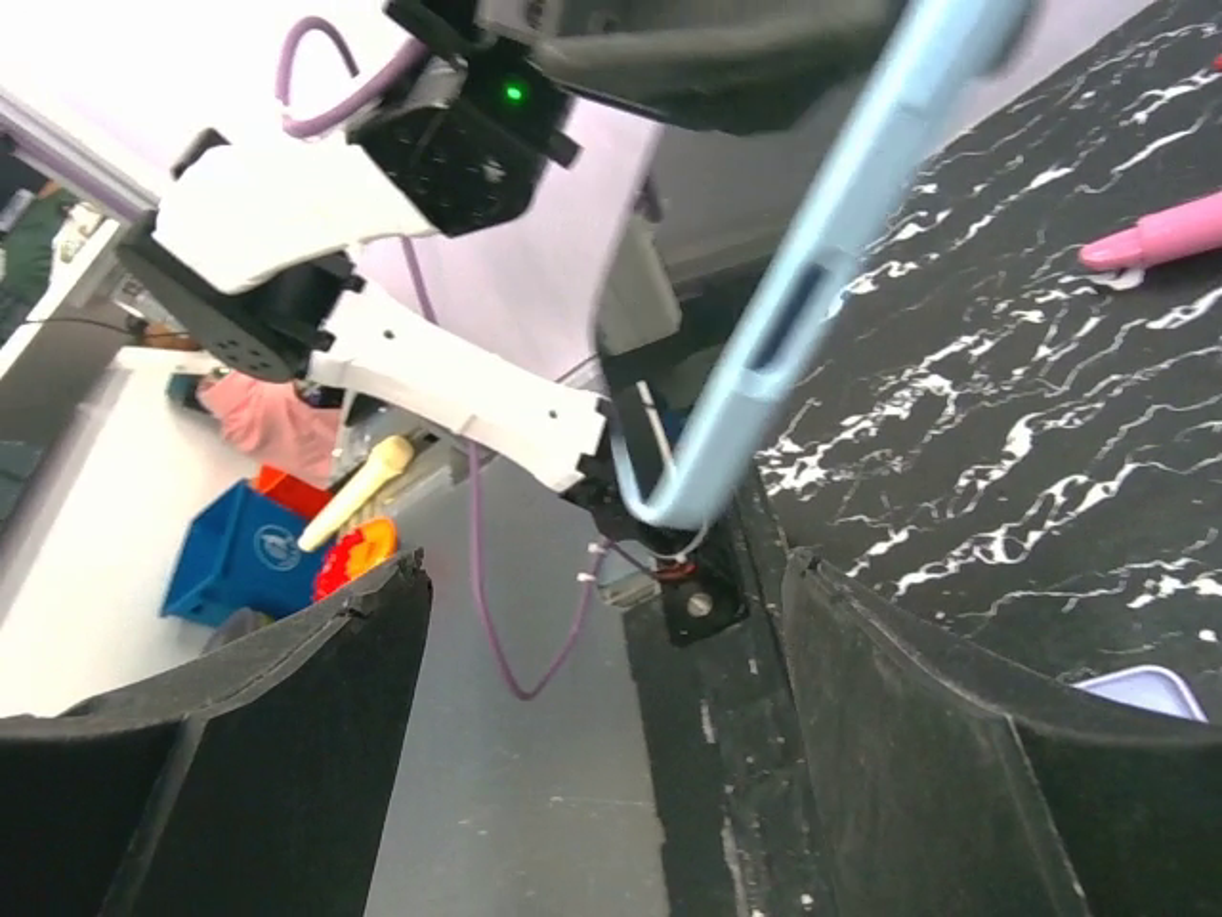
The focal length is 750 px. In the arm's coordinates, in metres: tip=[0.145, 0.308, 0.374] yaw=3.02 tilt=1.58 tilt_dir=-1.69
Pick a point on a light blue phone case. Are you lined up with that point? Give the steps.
Light blue phone case: at (948, 42)
Going straight down, the gripper lands at: (1058, 885)
Error right in the image ≈ 0.089 m (as if seen from straight overhead; perspective puts the point's pixel left of the landing spot)
Error up in the image ≈ 0.013 m
Image right, in the arm's axes = (cos(yaw), sin(yaw)) = (cos(3.02), sin(3.02)) = (-0.993, 0.121)
Image up, in the arm's axes = (-sin(yaw), cos(yaw)) = (-0.121, -0.993)
Move = error right * image right + error up * image up = 0.089 * (-0.993, 0.121) + 0.013 * (-0.121, -0.993) = (-0.090, -0.002) m
New position = tip + move = (0.145, 0.308) + (-0.090, -0.002) = (0.055, 0.306) m
Distance to move = sqrt((-0.090)^2 + (-0.002)^2) = 0.090 m
Lined up (within 0.02 m)? 0.090 >= 0.02, so no
